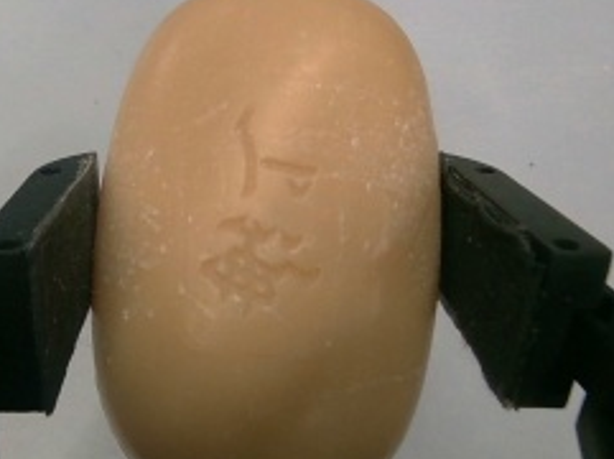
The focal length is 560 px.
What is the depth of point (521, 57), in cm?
18.6
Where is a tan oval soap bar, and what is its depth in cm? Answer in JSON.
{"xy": [268, 240], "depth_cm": 8.3}
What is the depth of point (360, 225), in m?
0.086
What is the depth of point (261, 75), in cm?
9.1
